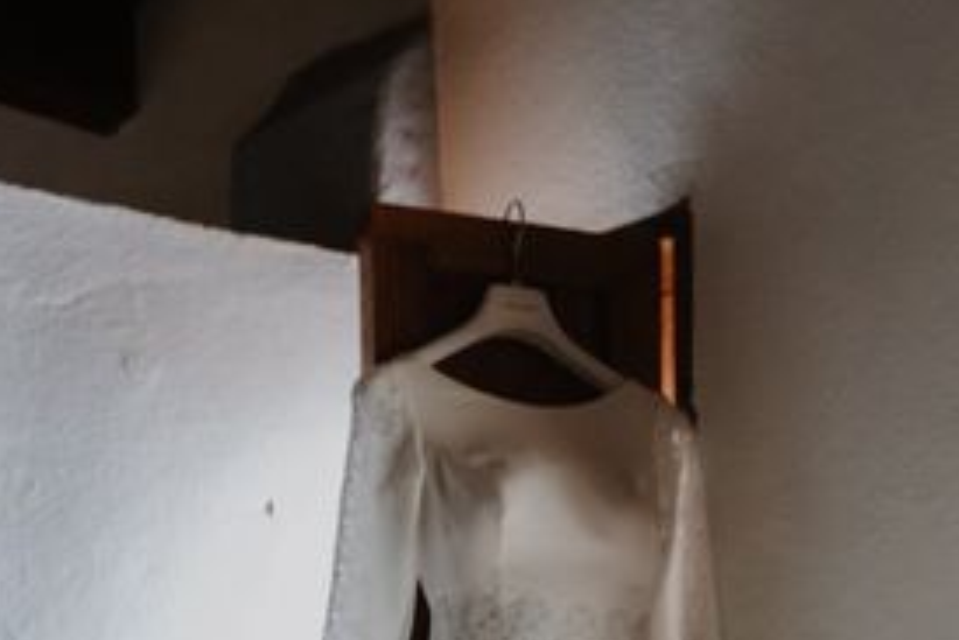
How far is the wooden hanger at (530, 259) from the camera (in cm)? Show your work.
Endpoints: (429, 294), (645, 319)
True size ≈ 28.6 cm
Size in pixels = sqrt((645 - 429)^2 + (319 - 294)^2) = 217 px
Focal length ≈ 2190 px
Depth = focal length * true size / size in pixels = 2190 * 28.6 / 217 = 288.6 cm
